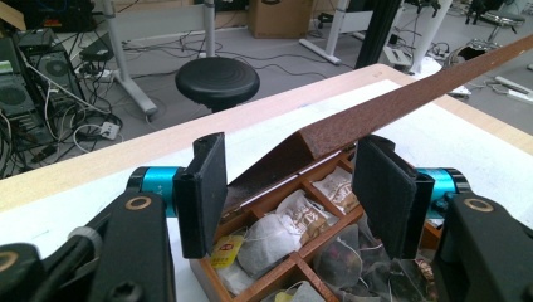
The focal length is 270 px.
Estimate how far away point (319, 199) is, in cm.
26.8
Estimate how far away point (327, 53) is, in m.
2.373
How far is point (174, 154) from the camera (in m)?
0.368
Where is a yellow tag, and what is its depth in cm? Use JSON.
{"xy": [230, 242], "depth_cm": 23.2}
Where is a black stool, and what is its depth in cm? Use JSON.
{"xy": [216, 81], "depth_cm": 98.9}
